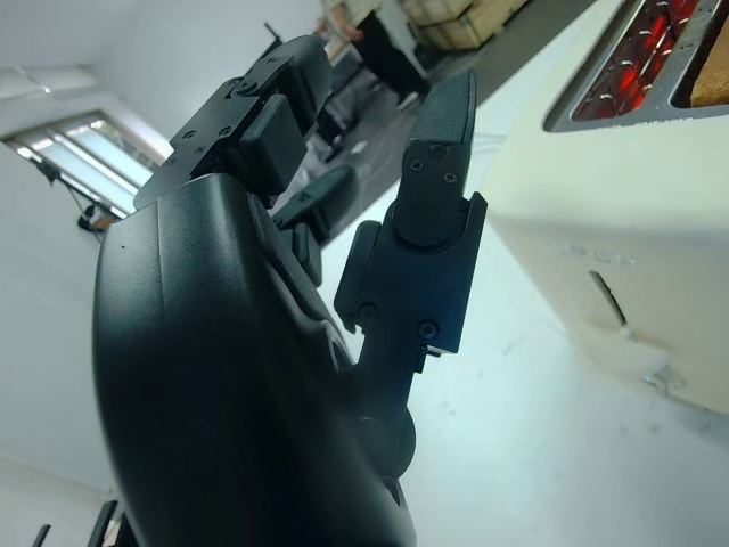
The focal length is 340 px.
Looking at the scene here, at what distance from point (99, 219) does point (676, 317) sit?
2959mm

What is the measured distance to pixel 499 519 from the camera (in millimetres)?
199

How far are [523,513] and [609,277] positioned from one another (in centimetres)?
15.6

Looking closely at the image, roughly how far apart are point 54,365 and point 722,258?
7.819 ft

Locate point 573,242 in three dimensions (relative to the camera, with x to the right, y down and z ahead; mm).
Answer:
(76, -8, 118)

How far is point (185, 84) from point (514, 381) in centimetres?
401.7

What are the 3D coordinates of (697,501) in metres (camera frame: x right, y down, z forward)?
(0.160, 0.111, 0.149)

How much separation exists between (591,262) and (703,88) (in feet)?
0.24

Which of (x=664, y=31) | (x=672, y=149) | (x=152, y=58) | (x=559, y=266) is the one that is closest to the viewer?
(x=672, y=149)

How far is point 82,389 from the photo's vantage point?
177.9cm

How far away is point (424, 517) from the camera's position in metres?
0.23

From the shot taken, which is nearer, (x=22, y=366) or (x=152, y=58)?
(x=22, y=366)

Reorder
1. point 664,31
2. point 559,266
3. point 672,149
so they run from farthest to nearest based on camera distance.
point 664,31 > point 559,266 > point 672,149

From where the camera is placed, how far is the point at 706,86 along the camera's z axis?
0.11 m

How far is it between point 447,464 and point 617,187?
0.21 m

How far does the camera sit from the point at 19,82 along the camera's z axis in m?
2.61

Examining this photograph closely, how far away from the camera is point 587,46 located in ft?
0.55

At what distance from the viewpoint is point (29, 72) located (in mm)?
2743

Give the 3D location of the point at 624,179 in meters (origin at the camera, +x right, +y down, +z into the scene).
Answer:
(0.086, -0.027, 0.107)

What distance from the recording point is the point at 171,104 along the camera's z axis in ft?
11.32

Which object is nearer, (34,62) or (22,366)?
(22,366)

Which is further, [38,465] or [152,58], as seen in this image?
[152,58]

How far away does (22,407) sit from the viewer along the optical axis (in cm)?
151.6
